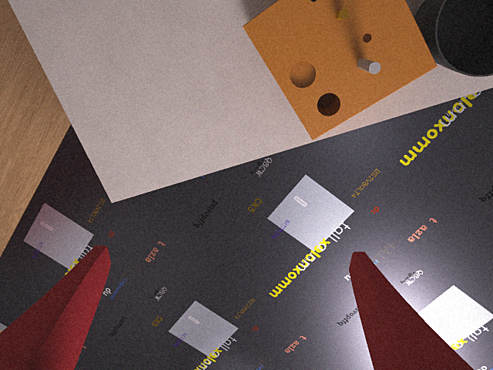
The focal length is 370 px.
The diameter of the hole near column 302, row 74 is 2.0 centimetres.
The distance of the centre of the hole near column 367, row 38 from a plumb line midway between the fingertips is 9.9 centimetres.
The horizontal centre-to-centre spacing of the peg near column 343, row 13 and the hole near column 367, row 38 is 2.6 centimetres.
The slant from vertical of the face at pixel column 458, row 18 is 90 degrees.
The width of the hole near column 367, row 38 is 0.6 centimetres.
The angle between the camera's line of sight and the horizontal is 67 degrees.
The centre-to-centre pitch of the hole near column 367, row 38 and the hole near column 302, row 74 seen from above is 5.2 centimetres.
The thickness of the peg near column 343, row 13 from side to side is 0.6 centimetres.
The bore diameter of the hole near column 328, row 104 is 1.8 centimetres.
